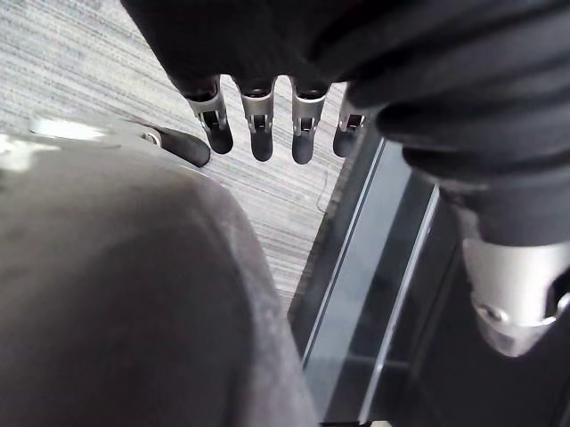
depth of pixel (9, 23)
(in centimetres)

42.0 centimetres.

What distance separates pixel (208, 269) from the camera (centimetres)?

10.5 centimetres.

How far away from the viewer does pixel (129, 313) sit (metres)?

0.084 metres.

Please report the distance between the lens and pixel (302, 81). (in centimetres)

9.6 centimetres.

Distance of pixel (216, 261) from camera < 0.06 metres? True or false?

False.

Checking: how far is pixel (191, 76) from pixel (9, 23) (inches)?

23.7 inches.

